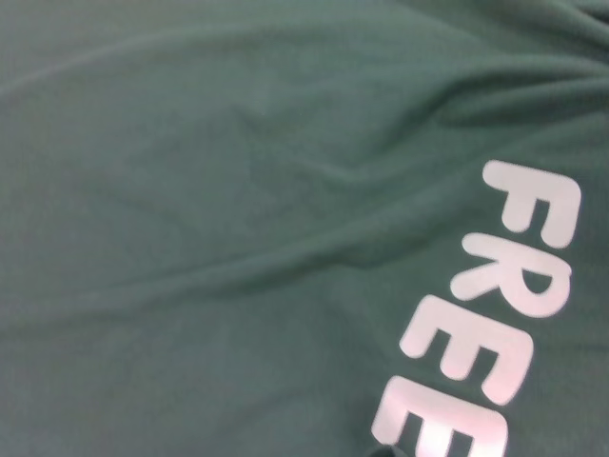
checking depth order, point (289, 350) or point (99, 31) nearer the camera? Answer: point (289, 350)
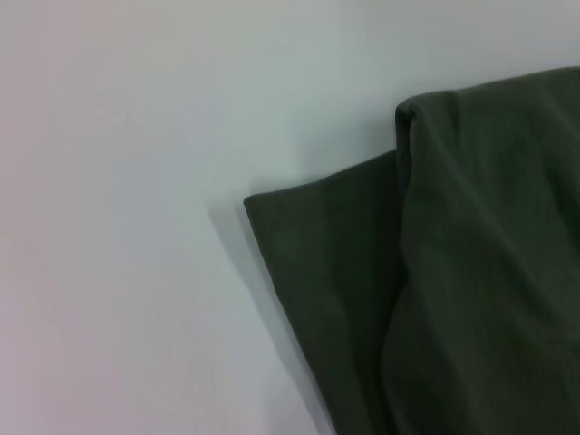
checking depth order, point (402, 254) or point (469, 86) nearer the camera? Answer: point (402, 254)
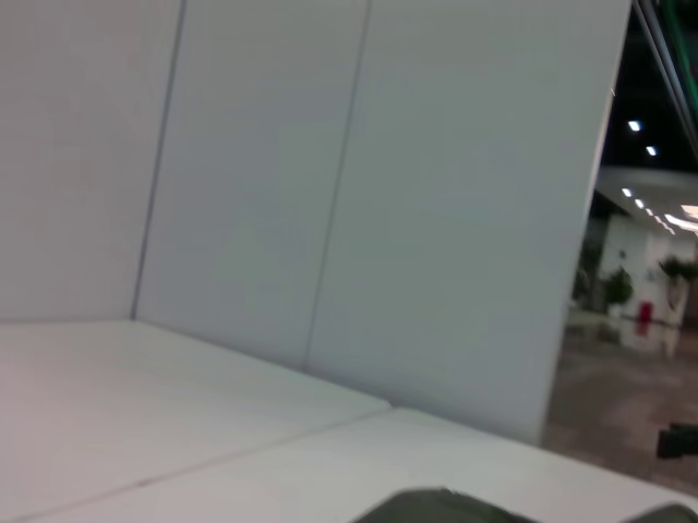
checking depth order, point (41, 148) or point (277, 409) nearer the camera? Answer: point (277, 409)
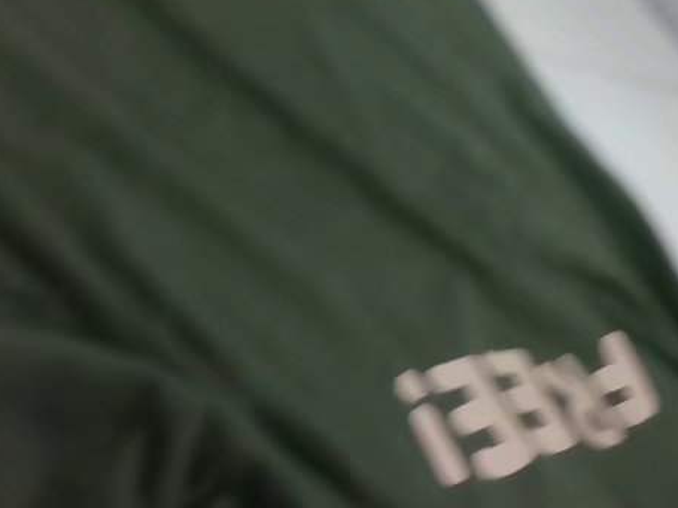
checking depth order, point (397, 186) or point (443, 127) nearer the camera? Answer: point (397, 186)
